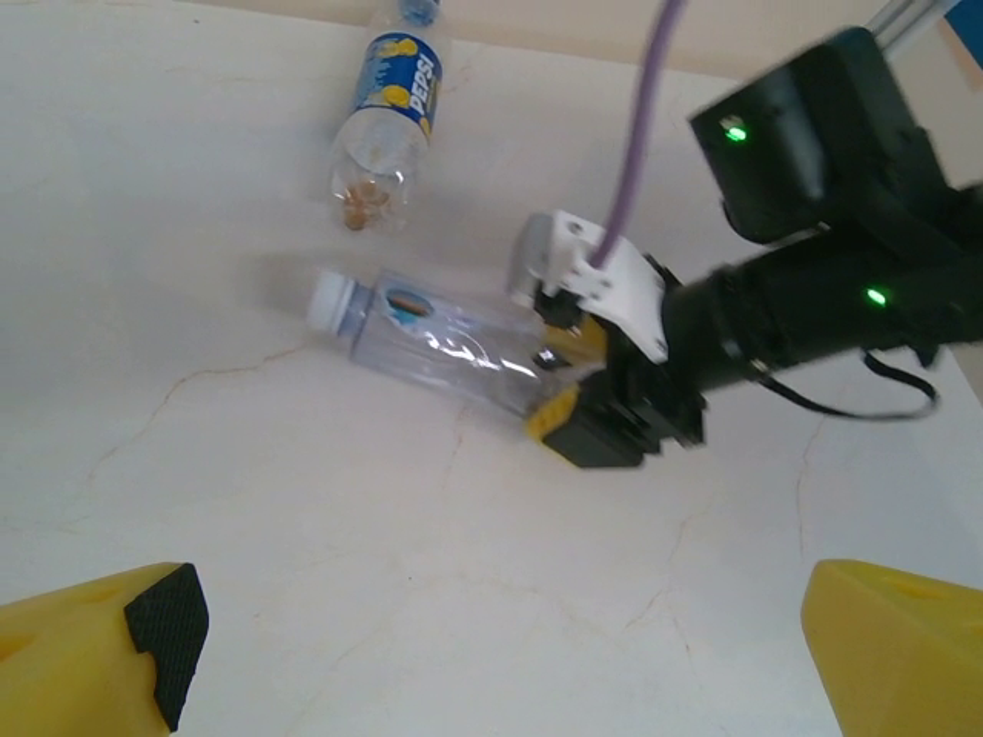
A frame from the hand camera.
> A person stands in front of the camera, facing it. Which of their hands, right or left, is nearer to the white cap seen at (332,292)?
right
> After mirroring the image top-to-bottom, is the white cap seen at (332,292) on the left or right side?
left
